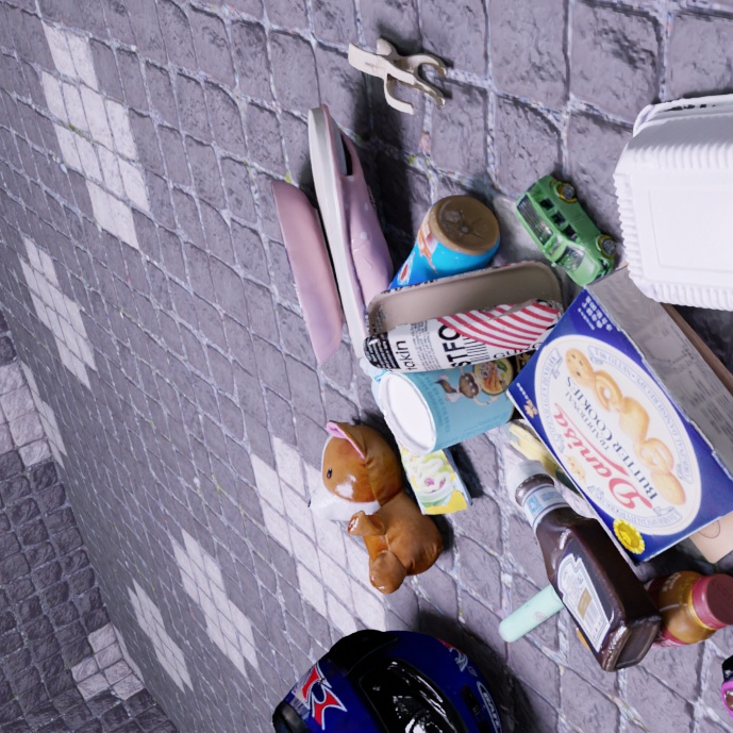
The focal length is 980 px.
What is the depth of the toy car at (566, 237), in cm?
73.1
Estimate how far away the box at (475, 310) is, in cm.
78.6
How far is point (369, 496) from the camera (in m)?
1.043
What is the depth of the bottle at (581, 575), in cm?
81.7
